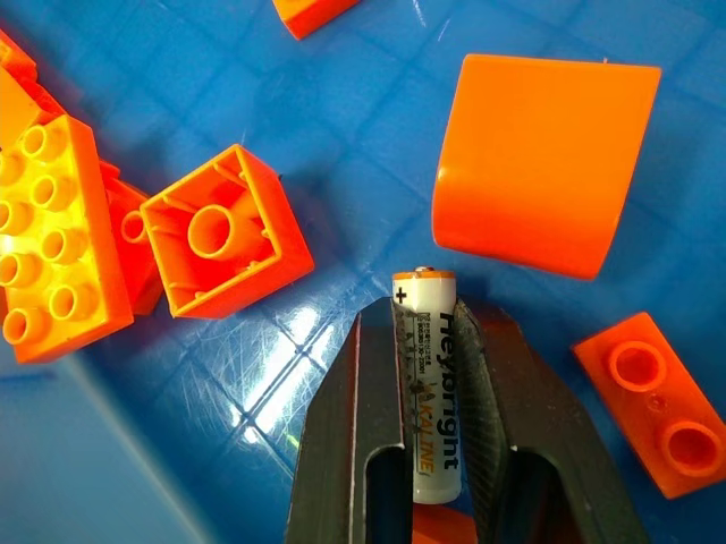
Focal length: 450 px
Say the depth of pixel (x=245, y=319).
Roughly 120 millimetres from the viewpoint.
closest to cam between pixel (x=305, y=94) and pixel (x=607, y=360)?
That's pixel (x=607, y=360).
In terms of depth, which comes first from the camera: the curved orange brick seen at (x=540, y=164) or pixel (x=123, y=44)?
Pretty sure it's the curved orange brick seen at (x=540, y=164).
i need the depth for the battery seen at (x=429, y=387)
Approximately 90 millimetres.
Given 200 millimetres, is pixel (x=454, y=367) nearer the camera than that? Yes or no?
Yes
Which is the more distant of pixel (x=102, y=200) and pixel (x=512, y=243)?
Pixel (x=102, y=200) sits farther back.
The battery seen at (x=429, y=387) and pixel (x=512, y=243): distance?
Best guess: 34 millimetres.
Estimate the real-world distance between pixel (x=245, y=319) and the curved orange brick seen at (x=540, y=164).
It comes to 81 millimetres.
